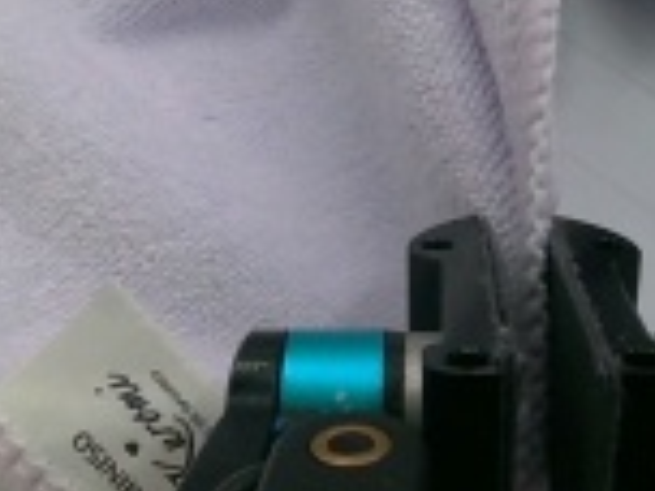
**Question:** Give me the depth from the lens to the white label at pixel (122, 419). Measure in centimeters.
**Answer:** 9.6cm from the camera.

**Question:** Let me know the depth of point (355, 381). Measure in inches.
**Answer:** Depth: 3.2in.

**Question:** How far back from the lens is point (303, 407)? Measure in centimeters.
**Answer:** It's 8.3cm away.

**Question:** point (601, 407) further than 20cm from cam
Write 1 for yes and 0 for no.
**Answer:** 0

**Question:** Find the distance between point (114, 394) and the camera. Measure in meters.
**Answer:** Maybe 0.098m.

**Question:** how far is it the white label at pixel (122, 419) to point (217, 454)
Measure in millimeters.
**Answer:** They're about 21mm apart.

